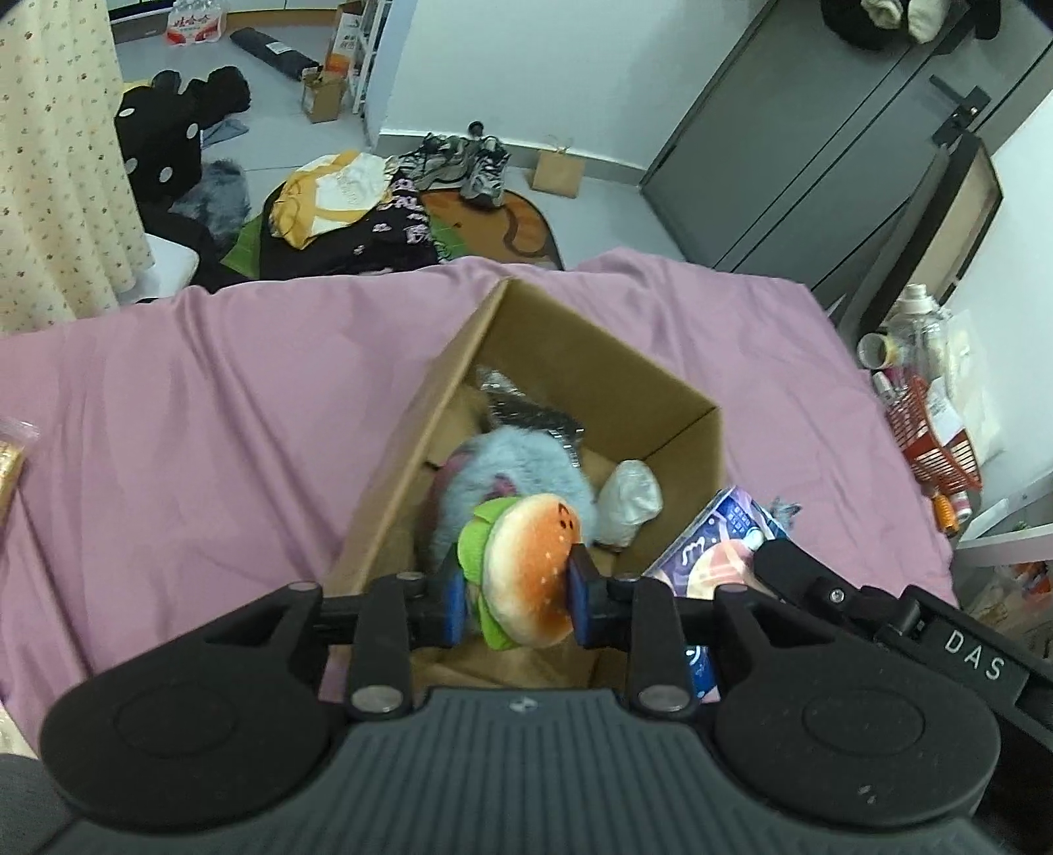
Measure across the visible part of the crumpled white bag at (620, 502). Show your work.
True size ≈ 3.4 cm
Opposite edges: (603, 486), (643, 524)
Size in the image = √((643 − 603)² + (524 − 486)²) = 55 px
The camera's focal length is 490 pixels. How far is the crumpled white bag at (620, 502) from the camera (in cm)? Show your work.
Depth = focal length × true size ÷ size in the image = 490 × 3.4 ÷ 55 = 30.3 cm
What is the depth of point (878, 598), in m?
0.10
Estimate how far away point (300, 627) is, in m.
0.08
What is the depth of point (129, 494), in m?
0.21
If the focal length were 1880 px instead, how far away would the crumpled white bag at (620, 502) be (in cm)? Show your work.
Depth = focal length × true size ÷ size in the image = 1880 × 3.4 ÷ 55 = 116.2 cm
